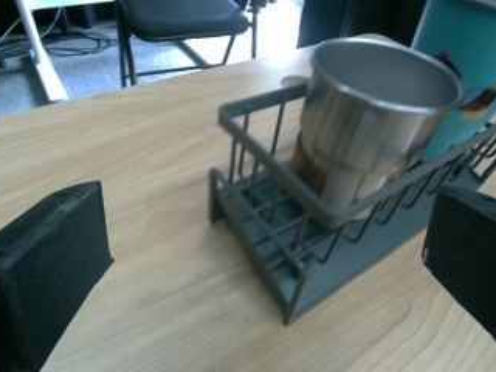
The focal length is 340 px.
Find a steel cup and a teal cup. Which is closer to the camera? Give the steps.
Steel cup: at (363, 129), depth ~ 15.7 cm
Teal cup: at (482, 53), depth ~ 19.1 cm
Depths: 15.7 < 19.1
Answer: steel cup
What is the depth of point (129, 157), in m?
0.303
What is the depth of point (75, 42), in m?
1.796
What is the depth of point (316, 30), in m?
1.484
